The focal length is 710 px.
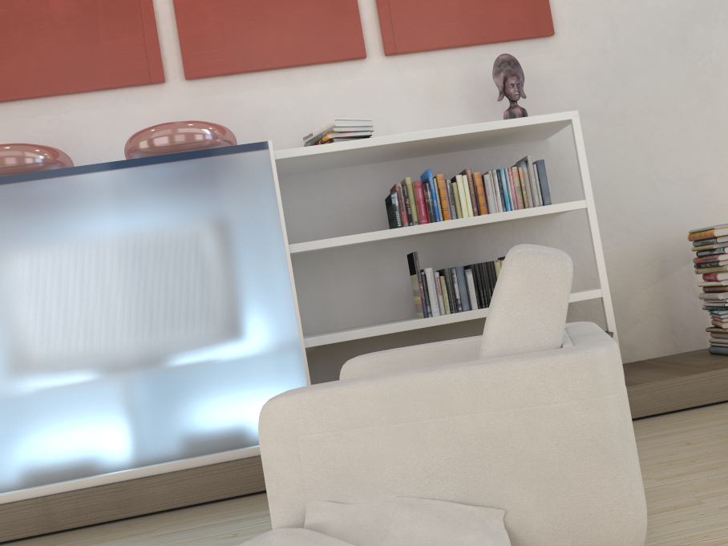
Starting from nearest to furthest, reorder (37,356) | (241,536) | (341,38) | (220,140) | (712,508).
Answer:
1. (712,508)
2. (241,536)
3. (37,356)
4. (220,140)
5. (341,38)

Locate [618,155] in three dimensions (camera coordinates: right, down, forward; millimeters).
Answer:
(1492, -686, 4152)

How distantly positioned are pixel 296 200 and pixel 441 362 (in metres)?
1.73

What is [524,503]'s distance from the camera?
1663 mm

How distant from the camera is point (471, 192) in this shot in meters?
3.66

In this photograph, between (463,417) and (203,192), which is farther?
(203,192)

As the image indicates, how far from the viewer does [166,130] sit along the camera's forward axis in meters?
3.28

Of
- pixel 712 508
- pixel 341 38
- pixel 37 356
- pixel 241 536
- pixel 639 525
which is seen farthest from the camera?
pixel 341 38

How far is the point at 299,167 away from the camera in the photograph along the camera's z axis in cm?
378

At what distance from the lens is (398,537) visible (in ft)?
5.42

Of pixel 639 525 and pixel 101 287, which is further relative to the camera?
pixel 101 287

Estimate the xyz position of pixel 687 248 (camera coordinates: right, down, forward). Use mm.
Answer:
(1906, -142, 4169)

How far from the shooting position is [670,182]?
13.7 feet

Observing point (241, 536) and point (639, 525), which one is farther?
point (241, 536)

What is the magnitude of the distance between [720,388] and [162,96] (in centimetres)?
323

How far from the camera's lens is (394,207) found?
356 cm

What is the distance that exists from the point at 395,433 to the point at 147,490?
178 centimetres

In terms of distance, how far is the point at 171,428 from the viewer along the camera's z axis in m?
3.14

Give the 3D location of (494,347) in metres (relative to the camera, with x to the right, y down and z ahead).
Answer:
(0.33, 0.19, 1.82)

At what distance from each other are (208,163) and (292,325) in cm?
82

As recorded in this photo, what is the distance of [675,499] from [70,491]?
7.90ft

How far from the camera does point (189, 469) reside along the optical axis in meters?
3.12

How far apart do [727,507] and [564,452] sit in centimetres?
79
